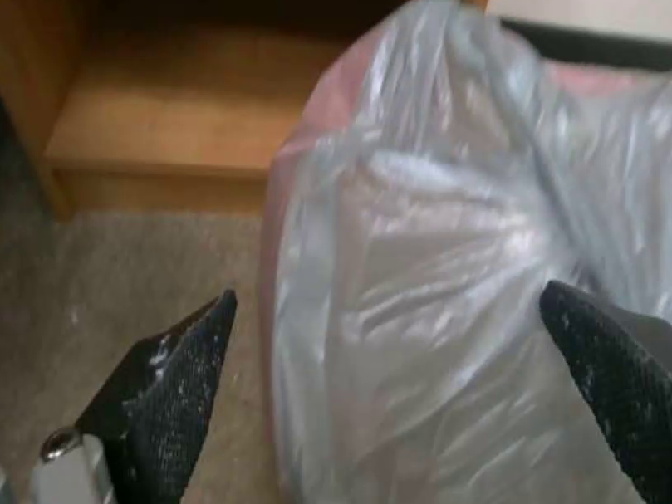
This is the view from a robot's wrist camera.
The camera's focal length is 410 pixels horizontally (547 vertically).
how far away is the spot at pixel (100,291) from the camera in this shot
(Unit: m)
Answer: roughly 0.410m
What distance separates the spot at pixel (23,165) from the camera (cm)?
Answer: roughly 46.0cm
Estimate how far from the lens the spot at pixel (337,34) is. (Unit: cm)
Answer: roughly 54.9cm
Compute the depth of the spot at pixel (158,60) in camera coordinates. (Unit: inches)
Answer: roughly 18.8in
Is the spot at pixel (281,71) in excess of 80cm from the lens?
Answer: no
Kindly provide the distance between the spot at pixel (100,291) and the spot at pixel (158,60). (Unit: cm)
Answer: roughly 20.7cm
